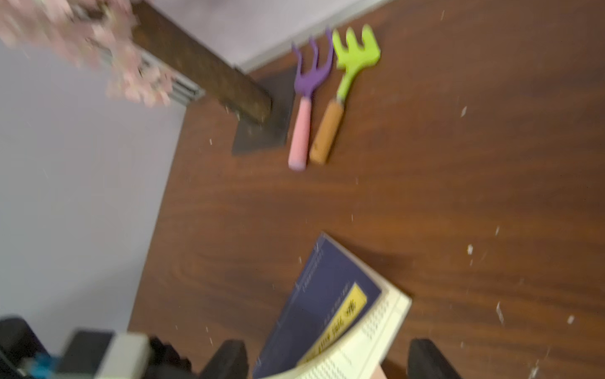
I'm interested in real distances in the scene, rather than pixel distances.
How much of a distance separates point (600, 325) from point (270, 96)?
0.496m

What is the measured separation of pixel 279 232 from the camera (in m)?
0.408

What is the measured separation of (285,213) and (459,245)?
0.754 feet

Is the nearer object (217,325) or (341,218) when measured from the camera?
(341,218)

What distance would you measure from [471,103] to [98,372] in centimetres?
38.9

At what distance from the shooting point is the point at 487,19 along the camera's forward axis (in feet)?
1.012

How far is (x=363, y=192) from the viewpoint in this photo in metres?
0.341

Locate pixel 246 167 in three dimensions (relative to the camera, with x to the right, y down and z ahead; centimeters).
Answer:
(-9.9, -3.6, 51.1)

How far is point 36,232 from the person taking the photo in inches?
21.84

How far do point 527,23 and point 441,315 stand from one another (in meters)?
0.287

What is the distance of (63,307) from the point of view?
1.887 feet

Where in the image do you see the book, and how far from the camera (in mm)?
[321, 303], 329 mm

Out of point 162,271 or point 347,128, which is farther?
point 162,271

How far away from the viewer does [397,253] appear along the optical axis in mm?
293

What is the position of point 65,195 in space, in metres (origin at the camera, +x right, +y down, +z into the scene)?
(-0.480, 0.011, 0.588)

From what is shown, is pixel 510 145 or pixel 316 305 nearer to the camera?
pixel 510 145

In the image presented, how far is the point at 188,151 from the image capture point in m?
0.685

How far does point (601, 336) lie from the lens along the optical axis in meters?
0.188
